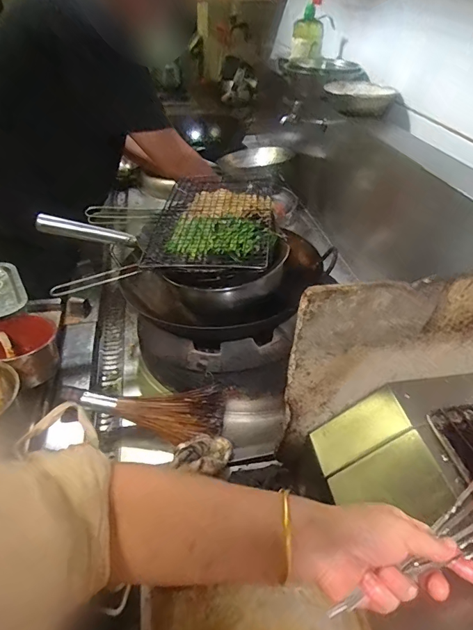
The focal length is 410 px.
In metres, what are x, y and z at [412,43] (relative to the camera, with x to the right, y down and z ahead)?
(0.468, -0.723, 1.087)

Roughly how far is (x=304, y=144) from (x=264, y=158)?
0.306 meters

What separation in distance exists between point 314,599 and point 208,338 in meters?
0.509

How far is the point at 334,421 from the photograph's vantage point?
21.59 inches

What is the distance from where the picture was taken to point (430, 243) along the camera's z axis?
1239mm

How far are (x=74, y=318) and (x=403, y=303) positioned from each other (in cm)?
74.2

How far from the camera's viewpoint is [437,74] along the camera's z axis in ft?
3.272

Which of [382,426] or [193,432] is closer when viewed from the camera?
[382,426]

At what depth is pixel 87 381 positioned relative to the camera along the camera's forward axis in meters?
0.841

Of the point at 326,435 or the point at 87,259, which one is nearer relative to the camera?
the point at 326,435

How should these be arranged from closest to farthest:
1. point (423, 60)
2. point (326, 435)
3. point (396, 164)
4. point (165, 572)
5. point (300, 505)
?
point (165, 572)
point (300, 505)
point (326, 435)
point (423, 60)
point (396, 164)

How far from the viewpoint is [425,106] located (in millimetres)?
1070

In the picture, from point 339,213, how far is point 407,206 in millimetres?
283

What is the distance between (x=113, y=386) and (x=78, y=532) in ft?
2.067

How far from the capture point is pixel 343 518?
1.114 feet

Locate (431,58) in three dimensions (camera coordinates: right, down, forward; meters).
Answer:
(0.485, -0.639, 1.015)

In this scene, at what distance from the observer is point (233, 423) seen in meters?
0.827

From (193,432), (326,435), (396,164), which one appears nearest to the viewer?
(326,435)

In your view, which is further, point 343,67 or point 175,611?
point 343,67

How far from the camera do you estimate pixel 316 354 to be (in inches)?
21.45

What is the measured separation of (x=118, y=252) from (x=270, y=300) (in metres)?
0.515

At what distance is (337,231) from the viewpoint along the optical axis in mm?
1507
